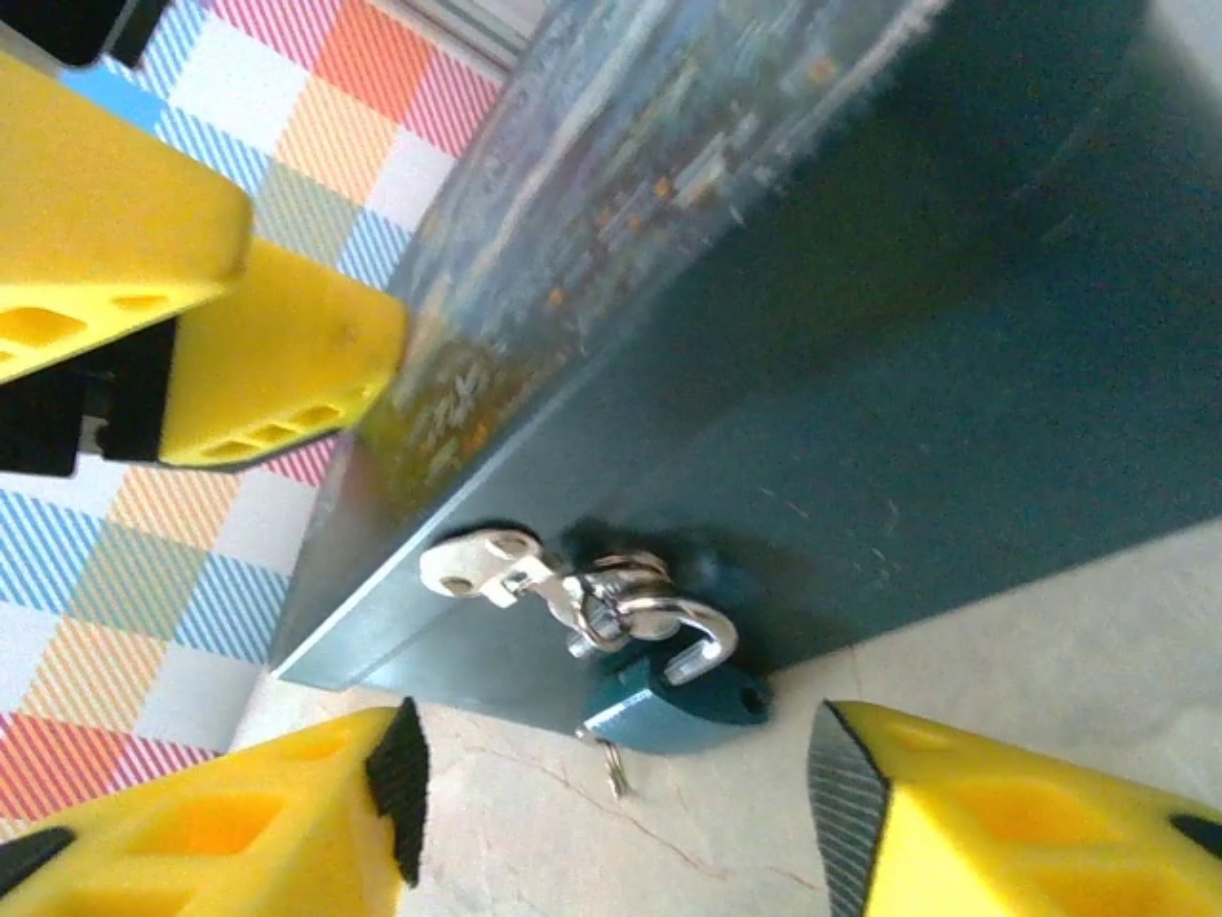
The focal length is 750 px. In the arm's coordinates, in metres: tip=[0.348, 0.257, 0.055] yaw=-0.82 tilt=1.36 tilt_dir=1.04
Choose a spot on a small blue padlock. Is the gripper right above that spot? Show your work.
Small blue padlock: at (673, 709)
Spot straight below the gripper: (862, 815)
Gap right in the image ≈ -0.016 m
Gap up in the image ≈ 0.018 m
Image right, in the arm's axes = (cos(yaw), sin(yaw)) = (cos(-0.82), sin(-0.82)) = (0.682, -0.731)
Image up, in the arm's axes = (-sin(yaw), cos(yaw)) = (0.731, 0.682)
Move = gap right × image right + gap up × image up = -0.016 × (0.682, -0.731) + 0.018 × (0.731, 0.682) = (0.002, 0.024) m
Target = tip + move = (0.348, 0.257) + (0.002, 0.024) = (0.350, 0.281) m
Length of the move = √(0.002² + 0.024²) = 0.024 m
Lined up (within 0.02 m)? 0.024 ≥ 0.02, so no
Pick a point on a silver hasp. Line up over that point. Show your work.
Silver hasp: at (487, 562)
Spot straight below the gripper: (862, 815)
Gap right in the image ≈ -0.006 m
Gap up in the image ≈ 0.025 m
Image right, in the arm's axes = (cos(yaw), sin(yaw)) = (cos(-0.82), sin(-0.82)) = (0.682, -0.731)
Image up, in the arm's axes = (-sin(yaw), cos(yaw)) = (0.731, 0.682)
Move = gap right × image right + gap up × image up = -0.006 × (0.682, -0.731) + 0.025 × (0.731, 0.682) = (0.014, 0.021) m
Target = tip + move = (0.348, 0.257) + (0.014, 0.021) = (0.362, 0.278) m
Length of the move = √(0.014² + 0.021²) = 0.025 m
Lined up before moving (within 0.02 m)? 0.025 ≥ 0.02, so no
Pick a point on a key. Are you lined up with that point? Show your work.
Key: at (611, 767)
Spot straight below the gripper: (862, 815)
Gap right in the image ≈ -0.062 m
Gap up in the image ≈ 0.027 m
Image right, in the arm's axes = (cos(yaw), sin(yaw)) = (cos(-0.82), sin(-0.82)) = (0.682, -0.731)
Image up, in the arm's axes = (-sin(yaw), cos(yaw)) = (0.731, 0.682)
Move = gap right × image right + gap up × image up = -0.062 × (0.682, -0.731) + 0.027 × (0.731, 0.682) = (-0.023, 0.064) m
Target = tip + move = (0.348, 0.257) + (-0.023, 0.064) = (0.325, 0.321) m
Length of the move = √((-0.023)² + 0.064²) = 0.068 m
Lined up (within 0.02 m)? 0.068 ≥ 0.02, so no
